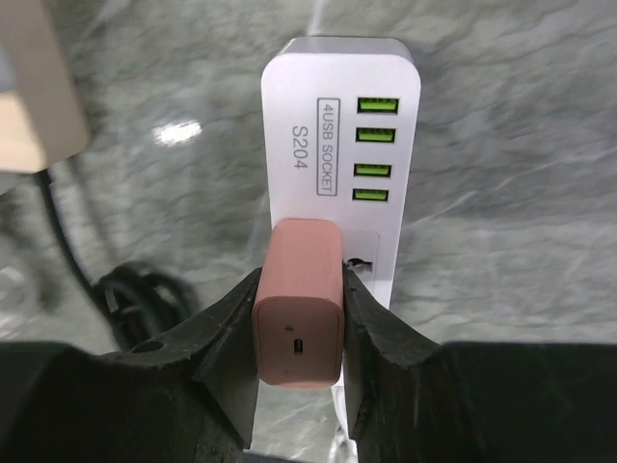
the surface at column 51, row 280-the surface at column 288, row 117 closer to camera: the surface at column 288, row 117
depth to the surface at column 235, row 265: 0.211 metres
depth at the surface at column 392, row 353: 0.069 metres
